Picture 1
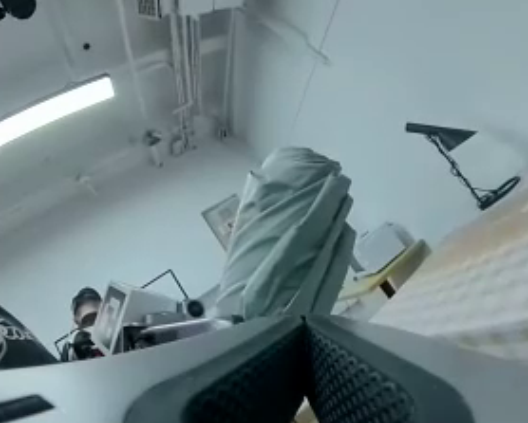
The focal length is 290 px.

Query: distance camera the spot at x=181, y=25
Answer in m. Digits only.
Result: 2.01
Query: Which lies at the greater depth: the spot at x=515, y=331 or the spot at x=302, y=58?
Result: spot at x=302, y=58
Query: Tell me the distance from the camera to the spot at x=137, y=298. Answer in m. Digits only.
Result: 0.26
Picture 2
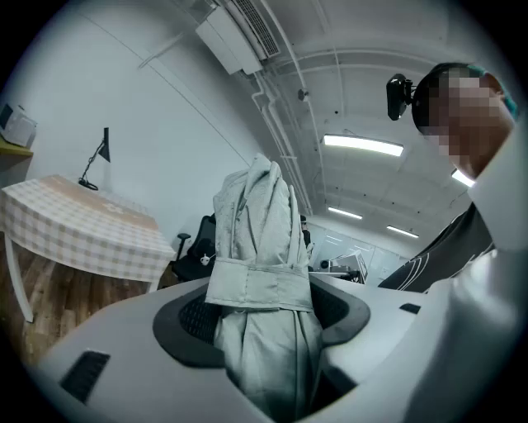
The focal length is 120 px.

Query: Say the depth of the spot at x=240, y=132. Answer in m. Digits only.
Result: 1.91
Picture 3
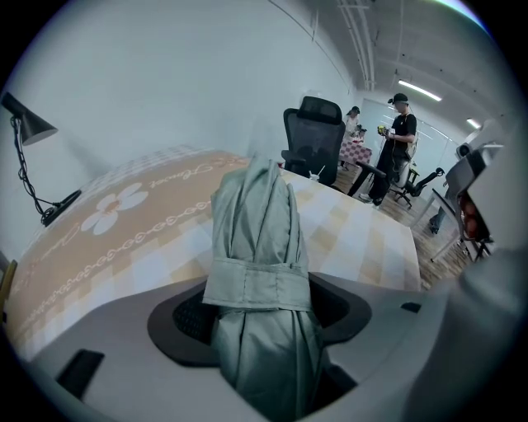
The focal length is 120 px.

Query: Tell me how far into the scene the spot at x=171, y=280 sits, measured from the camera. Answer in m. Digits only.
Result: 0.09
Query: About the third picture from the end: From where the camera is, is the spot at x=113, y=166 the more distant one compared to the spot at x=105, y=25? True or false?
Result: true
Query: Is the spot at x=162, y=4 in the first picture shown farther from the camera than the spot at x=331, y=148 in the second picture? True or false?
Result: false
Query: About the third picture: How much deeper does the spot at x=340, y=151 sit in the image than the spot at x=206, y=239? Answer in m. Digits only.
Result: 1.80
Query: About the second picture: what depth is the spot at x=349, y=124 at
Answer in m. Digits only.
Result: 1.82
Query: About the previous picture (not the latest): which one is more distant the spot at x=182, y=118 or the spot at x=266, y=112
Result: spot at x=266, y=112
